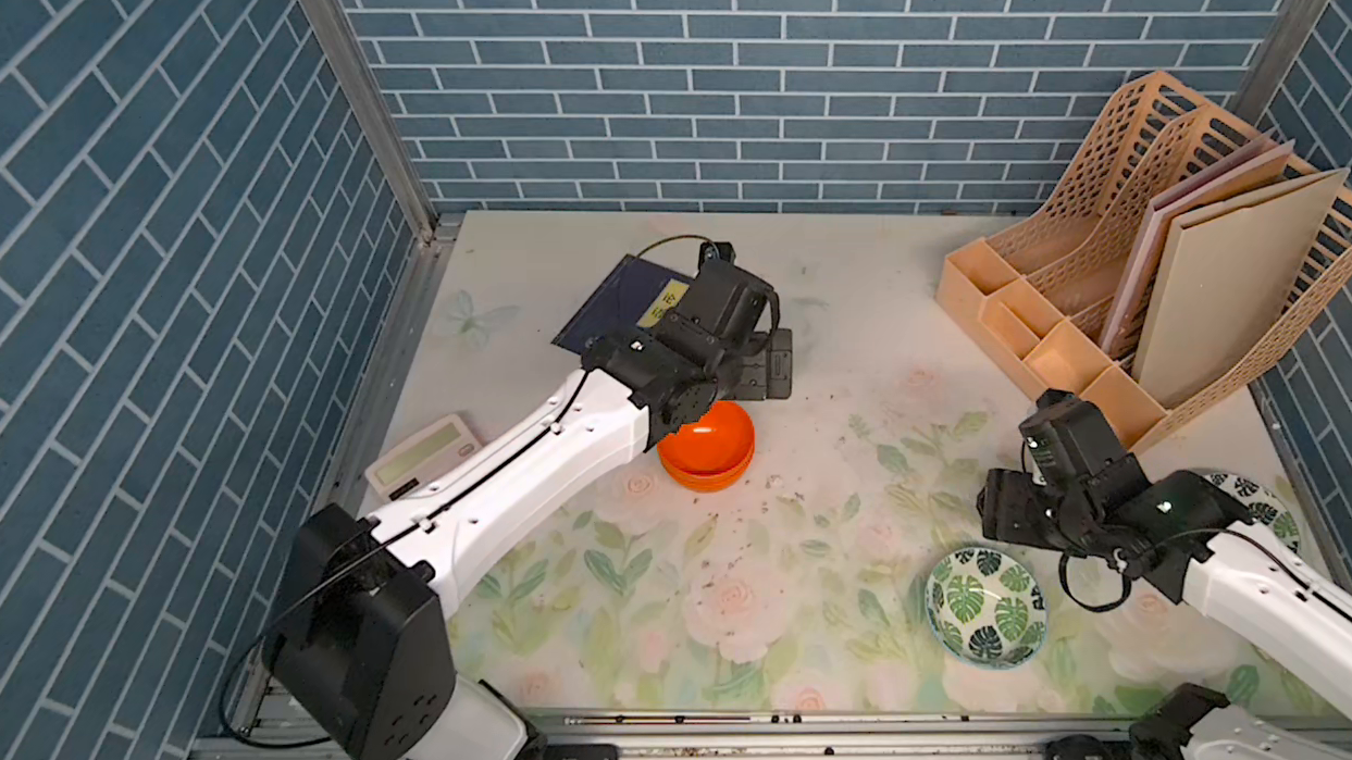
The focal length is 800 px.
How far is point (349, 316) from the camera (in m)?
1.064
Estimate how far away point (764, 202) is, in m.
1.259
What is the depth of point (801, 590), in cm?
87.3
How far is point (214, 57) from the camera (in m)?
0.806
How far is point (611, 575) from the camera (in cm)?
88.5
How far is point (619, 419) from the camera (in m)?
0.539
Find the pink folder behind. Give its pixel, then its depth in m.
(1124, 324), 0.939 m
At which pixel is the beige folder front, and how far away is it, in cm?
(1232, 268), 103.7 cm
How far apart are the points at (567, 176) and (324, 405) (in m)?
0.452
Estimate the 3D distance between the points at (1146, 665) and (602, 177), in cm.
94.0
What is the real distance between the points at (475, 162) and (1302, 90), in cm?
113.3
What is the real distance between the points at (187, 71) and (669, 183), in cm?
60.9
